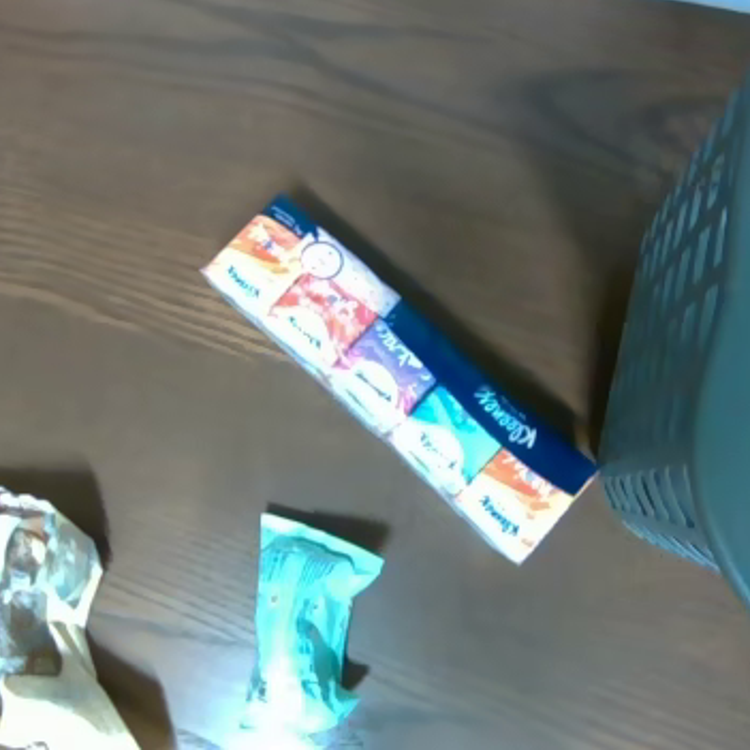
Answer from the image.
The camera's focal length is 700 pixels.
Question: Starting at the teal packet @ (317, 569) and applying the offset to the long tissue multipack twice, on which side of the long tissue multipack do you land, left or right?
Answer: right

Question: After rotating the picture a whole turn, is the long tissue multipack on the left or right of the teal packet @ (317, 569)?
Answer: right

